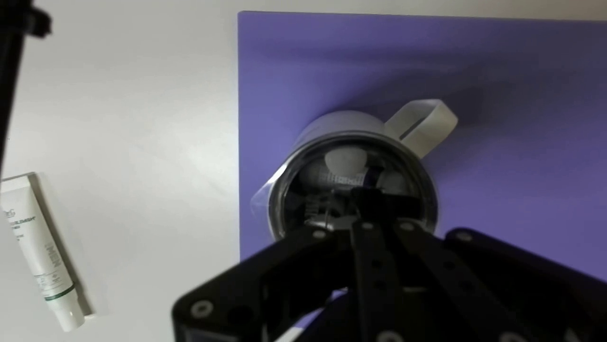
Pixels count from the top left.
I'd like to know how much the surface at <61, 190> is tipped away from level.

0 deg

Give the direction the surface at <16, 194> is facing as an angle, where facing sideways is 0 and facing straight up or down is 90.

69 deg

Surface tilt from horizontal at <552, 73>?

0 deg

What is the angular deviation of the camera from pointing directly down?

17 deg

